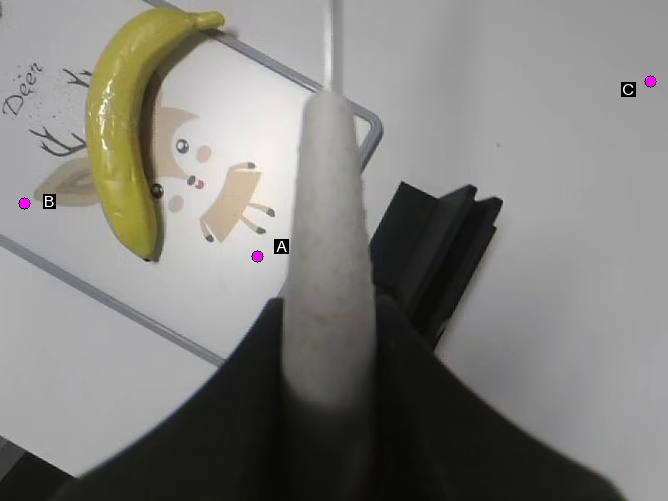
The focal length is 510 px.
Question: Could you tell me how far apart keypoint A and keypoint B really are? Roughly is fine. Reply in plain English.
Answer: It's about 18 cm.

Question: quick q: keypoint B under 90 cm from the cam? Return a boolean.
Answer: true

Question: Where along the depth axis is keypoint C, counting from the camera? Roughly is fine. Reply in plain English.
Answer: That's 37 cm.

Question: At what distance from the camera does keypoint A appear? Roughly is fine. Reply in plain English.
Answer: Somewhere near 38 cm.

